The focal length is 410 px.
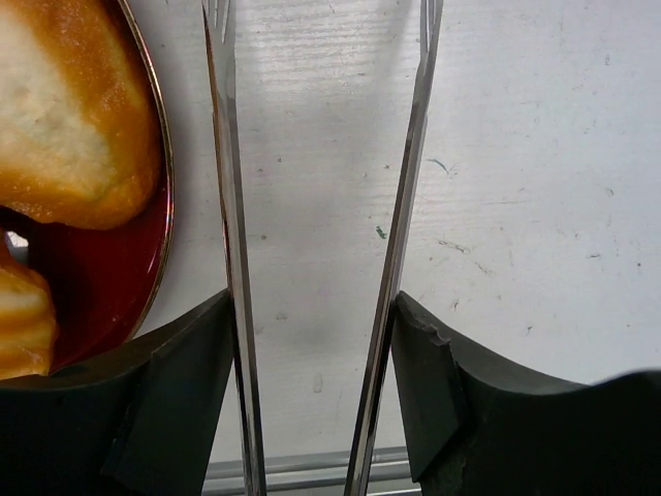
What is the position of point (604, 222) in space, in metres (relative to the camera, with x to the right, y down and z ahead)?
(0.150, -0.017, 0.219)

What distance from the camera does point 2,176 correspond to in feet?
0.46

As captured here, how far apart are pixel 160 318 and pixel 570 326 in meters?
0.24

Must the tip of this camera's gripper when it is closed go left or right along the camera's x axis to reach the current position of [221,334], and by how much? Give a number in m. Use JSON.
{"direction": "left", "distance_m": 0.028}

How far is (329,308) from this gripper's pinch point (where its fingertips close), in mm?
81

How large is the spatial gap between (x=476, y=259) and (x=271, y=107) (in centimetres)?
13.4

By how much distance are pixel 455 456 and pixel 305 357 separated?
173 mm

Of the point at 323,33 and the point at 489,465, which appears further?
the point at 323,33

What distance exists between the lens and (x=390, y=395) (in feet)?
0.84

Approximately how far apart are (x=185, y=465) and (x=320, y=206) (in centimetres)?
13.8

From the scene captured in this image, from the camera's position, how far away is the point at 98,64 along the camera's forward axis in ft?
0.47

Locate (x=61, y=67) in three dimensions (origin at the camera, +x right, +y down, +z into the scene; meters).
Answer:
(-0.089, -0.062, 0.133)

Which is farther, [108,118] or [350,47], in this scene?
[350,47]

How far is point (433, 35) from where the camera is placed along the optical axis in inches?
7.14

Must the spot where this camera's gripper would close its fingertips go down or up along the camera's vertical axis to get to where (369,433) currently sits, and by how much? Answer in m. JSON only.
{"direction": "down", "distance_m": 0.058}

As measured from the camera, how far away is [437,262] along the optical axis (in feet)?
0.73

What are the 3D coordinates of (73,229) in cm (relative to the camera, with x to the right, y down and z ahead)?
(-12.8, -1.2, 20.0)

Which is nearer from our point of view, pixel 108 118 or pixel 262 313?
pixel 108 118

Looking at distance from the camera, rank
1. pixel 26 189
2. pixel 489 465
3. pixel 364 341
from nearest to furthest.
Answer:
pixel 489 465
pixel 26 189
pixel 364 341

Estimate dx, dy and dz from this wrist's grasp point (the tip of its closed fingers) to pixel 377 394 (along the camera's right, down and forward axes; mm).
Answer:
(25, 40, 13)

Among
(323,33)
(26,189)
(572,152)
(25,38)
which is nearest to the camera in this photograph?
(25,38)

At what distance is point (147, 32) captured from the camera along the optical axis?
0.570 ft

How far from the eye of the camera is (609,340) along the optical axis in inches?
9.83

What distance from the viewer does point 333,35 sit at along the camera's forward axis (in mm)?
179

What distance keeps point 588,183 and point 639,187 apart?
0.03 meters

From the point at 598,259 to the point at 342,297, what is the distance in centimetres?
14.7

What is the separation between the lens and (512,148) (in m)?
0.20
